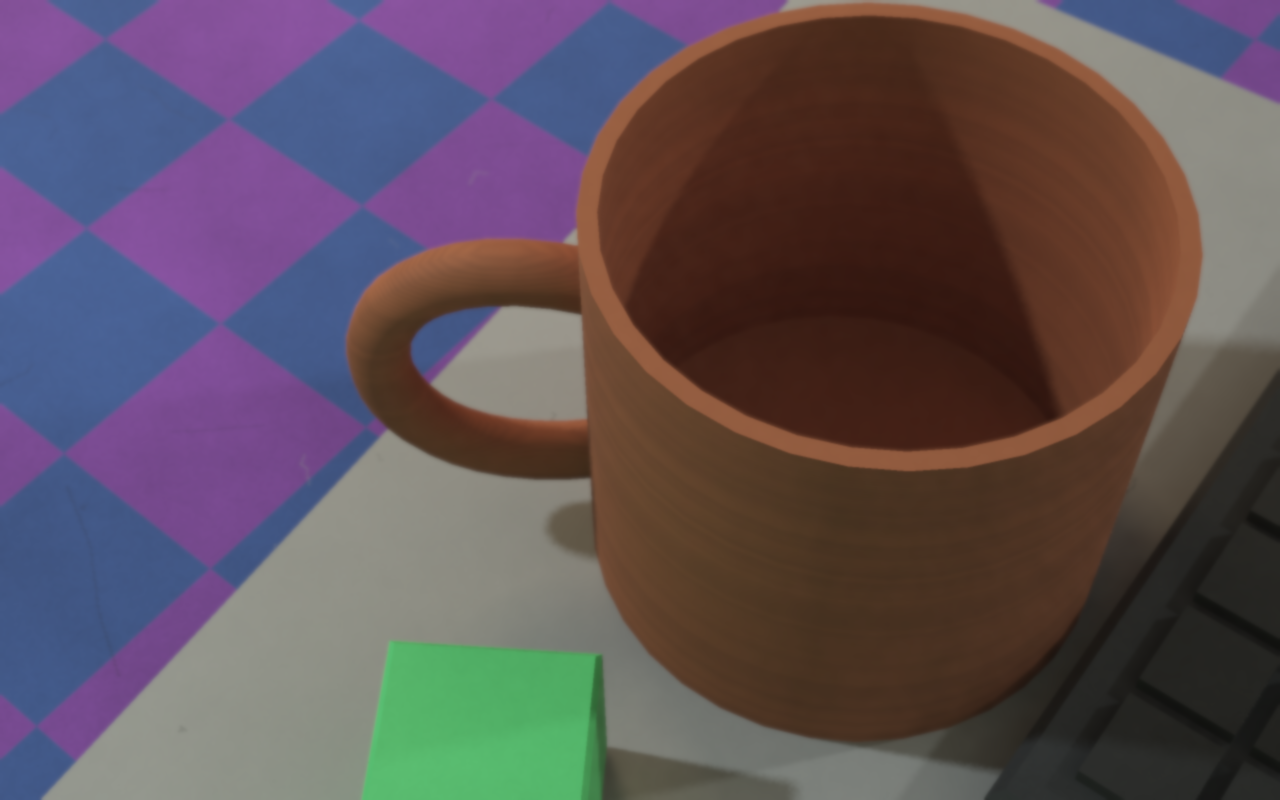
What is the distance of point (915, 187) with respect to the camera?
12.28 inches

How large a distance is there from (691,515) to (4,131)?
0.194m

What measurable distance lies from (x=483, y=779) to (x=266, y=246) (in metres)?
0.140

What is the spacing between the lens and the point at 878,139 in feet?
1.000

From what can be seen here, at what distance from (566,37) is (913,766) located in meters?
0.178

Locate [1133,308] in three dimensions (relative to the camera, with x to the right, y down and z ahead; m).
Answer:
(0.075, -0.014, 0.282)

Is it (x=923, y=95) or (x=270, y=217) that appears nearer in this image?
(x=923, y=95)

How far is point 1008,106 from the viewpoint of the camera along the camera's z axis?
289 millimetres

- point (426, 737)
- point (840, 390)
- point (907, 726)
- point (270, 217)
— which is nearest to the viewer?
point (426, 737)

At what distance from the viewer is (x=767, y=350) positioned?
33.8cm

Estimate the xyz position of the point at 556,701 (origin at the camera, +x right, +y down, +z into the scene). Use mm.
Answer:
(-12, 43, 266)

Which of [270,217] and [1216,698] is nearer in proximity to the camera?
[1216,698]

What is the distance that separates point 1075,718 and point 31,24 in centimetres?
26.2

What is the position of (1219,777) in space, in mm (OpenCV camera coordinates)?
(86, 56, 277)

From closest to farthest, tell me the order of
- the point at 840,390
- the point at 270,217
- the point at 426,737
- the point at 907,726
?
the point at 426,737, the point at 907,726, the point at 840,390, the point at 270,217

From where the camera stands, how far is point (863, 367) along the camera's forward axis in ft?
1.100

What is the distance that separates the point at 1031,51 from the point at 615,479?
0.294ft

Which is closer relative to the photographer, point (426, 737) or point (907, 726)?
point (426, 737)

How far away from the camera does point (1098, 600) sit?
0.311m

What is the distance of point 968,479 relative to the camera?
0.237 m

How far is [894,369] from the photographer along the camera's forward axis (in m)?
0.335

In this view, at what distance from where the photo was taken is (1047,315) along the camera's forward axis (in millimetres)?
313

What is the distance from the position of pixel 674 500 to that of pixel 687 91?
2.53 inches
